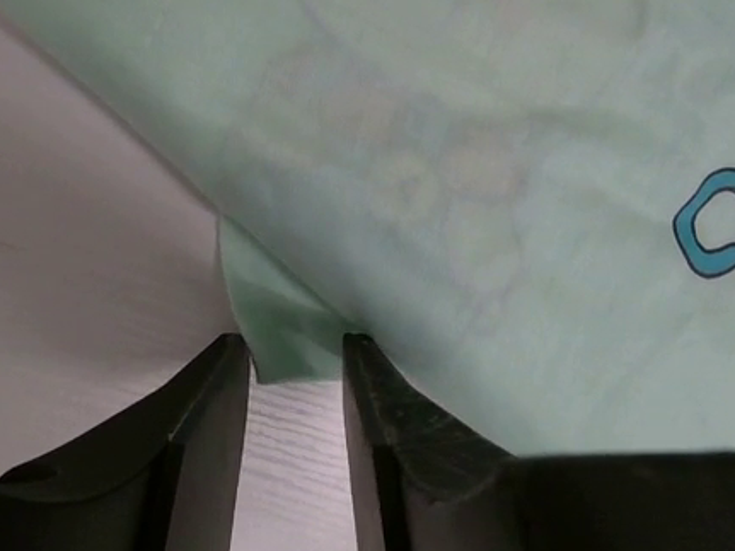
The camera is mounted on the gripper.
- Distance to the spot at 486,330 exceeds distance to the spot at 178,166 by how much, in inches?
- 1.0 inches
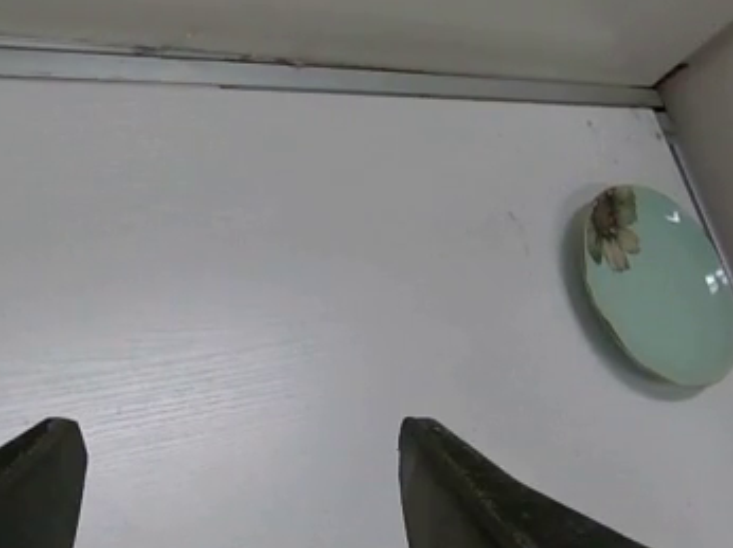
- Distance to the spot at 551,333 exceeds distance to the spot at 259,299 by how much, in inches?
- 5.6 inches
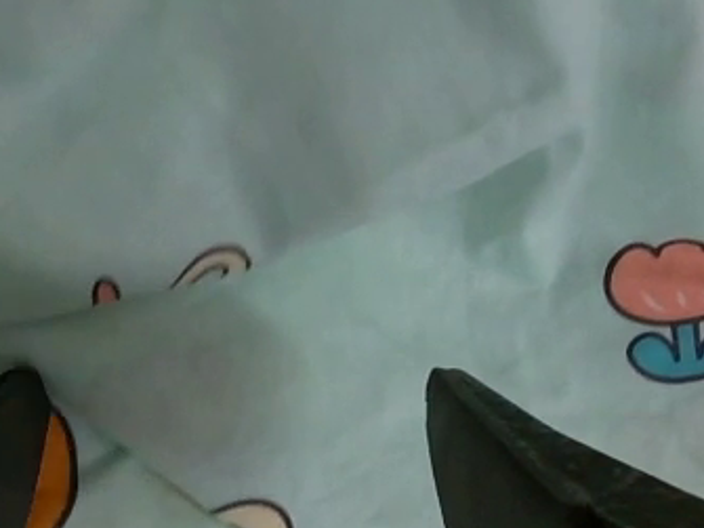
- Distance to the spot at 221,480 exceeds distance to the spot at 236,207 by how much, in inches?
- 1.2 inches
